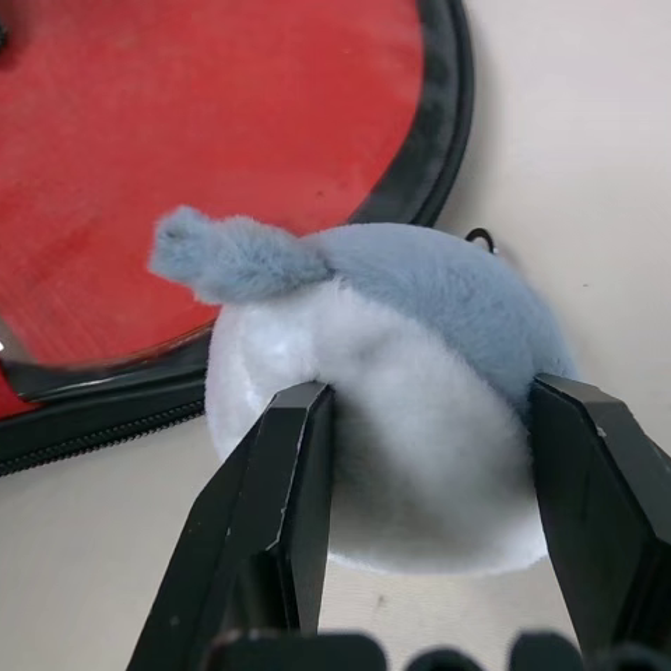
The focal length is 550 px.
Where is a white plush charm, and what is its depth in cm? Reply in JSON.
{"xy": [431, 338], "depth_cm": 8.5}
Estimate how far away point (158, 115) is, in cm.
14.9
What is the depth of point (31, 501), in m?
0.139
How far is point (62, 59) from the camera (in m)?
0.148
